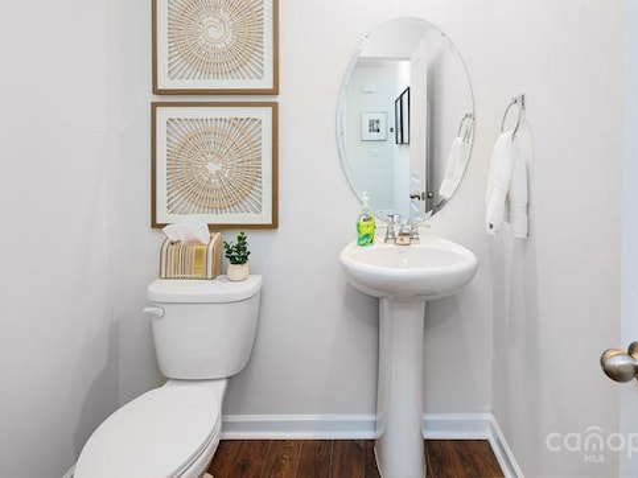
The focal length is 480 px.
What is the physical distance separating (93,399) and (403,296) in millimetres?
1266

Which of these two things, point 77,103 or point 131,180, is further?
point 131,180

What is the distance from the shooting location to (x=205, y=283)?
6.23 feet

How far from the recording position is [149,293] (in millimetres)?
1813

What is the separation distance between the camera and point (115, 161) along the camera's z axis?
205cm

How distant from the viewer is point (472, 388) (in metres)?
2.07

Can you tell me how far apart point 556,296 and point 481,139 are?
34.4 inches

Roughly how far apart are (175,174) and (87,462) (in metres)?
1.19

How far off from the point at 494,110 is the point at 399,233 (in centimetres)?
66

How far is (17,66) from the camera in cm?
147

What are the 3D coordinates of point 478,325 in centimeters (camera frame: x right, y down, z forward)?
(69, 38, 205)

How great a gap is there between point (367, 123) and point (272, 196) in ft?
1.64

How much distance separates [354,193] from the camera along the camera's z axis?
2037 mm

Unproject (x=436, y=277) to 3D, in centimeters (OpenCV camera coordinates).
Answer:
(36, 12, 144)

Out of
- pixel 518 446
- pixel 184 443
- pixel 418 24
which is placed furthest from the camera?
pixel 418 24

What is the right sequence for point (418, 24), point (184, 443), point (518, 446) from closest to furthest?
point (184, 443)
point (518, 446)
point (418, 24)

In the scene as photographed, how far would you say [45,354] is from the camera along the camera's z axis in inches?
62.8

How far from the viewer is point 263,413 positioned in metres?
2.11

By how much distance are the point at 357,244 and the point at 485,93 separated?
33.1 inches

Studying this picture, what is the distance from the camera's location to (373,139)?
2.02 metres

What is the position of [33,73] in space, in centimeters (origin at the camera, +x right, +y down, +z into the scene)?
(-86, -50, 153)

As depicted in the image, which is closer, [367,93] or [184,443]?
[184,443]
